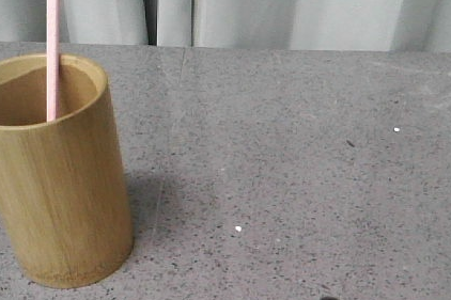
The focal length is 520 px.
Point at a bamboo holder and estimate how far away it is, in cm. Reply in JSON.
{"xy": [53, 174], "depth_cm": 28.3}
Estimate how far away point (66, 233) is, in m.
0.31
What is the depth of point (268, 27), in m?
0.64
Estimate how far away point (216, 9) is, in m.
0.59
